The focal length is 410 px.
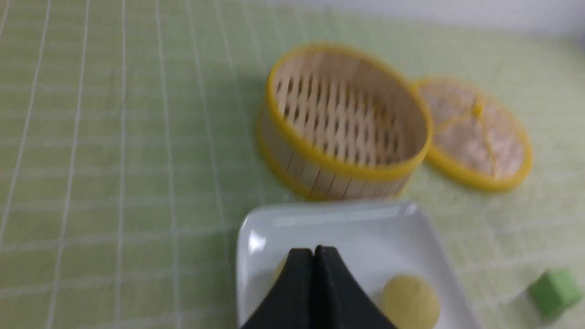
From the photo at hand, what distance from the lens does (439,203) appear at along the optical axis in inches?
21.72

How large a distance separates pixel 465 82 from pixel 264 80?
1.332 feet

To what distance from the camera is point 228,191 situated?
463 mm

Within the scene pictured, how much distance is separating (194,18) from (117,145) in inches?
11.84

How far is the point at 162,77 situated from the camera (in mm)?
553

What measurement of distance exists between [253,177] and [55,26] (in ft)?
1.15

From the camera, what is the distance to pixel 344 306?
3.29 inches

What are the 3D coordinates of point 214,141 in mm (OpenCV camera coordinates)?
(-99, -35, 507)

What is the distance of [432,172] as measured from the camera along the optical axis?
590 mm

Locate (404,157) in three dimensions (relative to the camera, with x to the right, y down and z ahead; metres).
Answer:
(0.133, -0.015, 0.504)

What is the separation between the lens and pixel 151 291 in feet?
1.20

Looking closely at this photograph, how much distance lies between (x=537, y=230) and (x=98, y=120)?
1.914 ft

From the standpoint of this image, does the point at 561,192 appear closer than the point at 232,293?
No

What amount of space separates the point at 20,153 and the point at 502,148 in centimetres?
62.3

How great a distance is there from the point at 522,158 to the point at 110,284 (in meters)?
0.57

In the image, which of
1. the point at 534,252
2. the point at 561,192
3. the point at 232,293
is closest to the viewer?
the point at 232,293

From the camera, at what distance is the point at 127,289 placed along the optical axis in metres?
0.36

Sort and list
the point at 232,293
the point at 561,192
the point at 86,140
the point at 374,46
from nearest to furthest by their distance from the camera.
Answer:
the point at 232,293, the point at 86,140, the point at 561,192, the point at 374,46

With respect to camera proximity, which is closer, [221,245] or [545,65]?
[221,245]

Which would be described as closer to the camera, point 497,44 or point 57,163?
point 57,163

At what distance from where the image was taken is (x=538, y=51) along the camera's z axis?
99.2cm

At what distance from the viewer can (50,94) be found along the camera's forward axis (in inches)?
18.97

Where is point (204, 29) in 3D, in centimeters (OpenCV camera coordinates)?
(-14.3, -22.3, 65.6)
